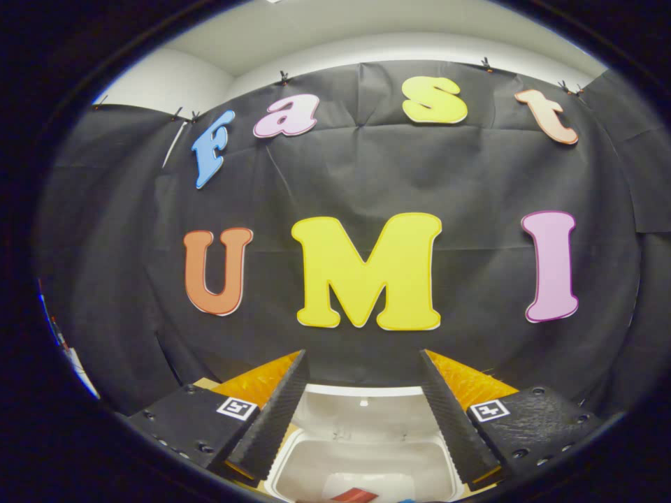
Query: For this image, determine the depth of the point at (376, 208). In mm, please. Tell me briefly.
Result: About 506 mm from the camera.
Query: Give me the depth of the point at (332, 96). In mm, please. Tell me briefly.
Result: Roughly 569 mm.
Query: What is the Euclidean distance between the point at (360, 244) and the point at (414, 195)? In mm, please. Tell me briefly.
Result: About 182 mm, straight-line.
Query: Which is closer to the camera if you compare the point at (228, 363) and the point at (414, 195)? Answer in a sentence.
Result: That's the point at (414, 195).
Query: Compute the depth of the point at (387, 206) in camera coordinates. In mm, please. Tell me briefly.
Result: Roughly 498 mm from the viewpoint.
